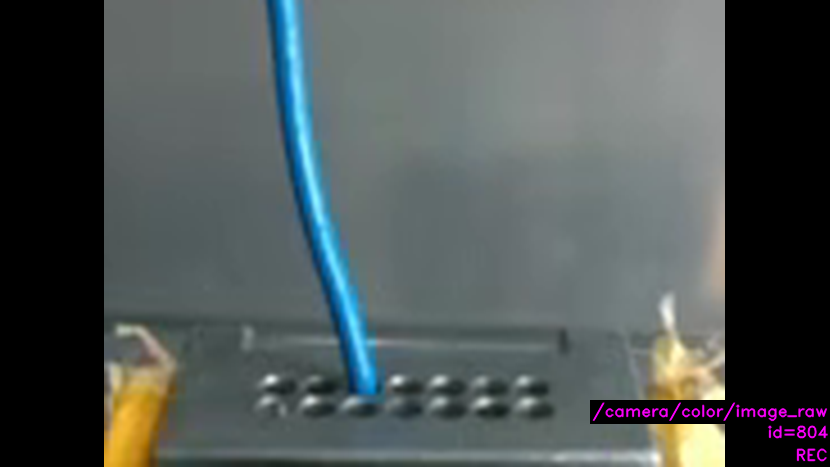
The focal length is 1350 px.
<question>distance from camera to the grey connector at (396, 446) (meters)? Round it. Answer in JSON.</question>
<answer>{"estimate_m": 0.12}</answer>
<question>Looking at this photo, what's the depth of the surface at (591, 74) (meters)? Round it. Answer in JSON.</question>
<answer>{"estimate_m": 0.22}</answer>
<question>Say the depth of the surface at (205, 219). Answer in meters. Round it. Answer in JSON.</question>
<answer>{"estimate_m": 0.24}</answer>
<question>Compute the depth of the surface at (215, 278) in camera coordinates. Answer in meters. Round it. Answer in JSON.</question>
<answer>{"estimate_m": 0.24}</answer>
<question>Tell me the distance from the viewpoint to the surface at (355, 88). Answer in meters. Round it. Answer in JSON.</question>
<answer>{"estimate_m": 0.23}</answer>
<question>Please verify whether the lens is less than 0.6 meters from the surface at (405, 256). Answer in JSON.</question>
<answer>{"estimate": true}</answer>
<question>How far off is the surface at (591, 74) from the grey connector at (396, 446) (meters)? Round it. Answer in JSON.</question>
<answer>{"estimate_m": 0.12}</answer>
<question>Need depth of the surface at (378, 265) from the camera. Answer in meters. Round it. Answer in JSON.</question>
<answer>{"estimate_m": 0.24}</answer>
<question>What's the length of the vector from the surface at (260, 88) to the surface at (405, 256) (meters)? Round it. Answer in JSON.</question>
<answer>{"estimate_m": 0.04}</answer>
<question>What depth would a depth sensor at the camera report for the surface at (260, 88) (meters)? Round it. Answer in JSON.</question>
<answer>{"estimate_m": 0.24}</answer>
